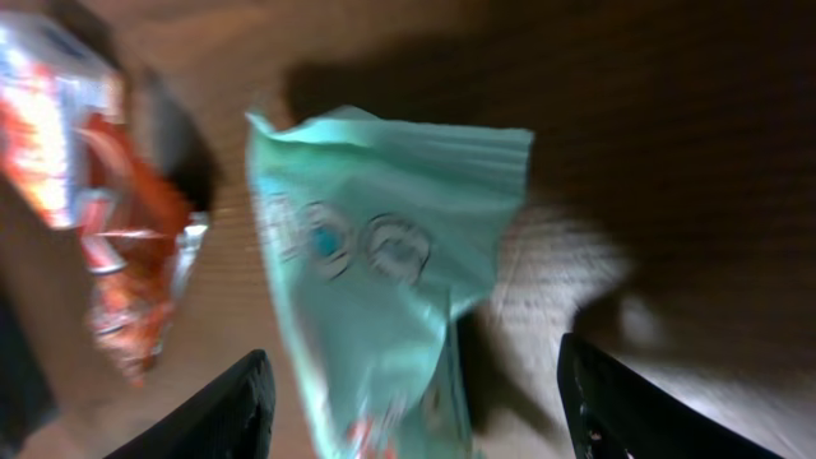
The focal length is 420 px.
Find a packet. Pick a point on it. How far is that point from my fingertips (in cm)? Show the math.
Where the fingertips would meet: at (403, 379), depth ≈ 9.5 cm
Packet: at (60, 84), depth ≈ 14.6 cm
Forward = object depth - fingertip depth = 14.6 - 9.5 = 5.1 cm
Right of the fingertips ≈ -12.2 cm
Down from the fingertips ≈ -8.6 cm
Distance = √(forward² + right² + down²) = √(5.1² + (-12.2)² + (-8.6)²) = 15.8 cm
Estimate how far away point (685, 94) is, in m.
0.072
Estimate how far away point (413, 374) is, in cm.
8.5
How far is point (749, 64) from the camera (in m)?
0.066
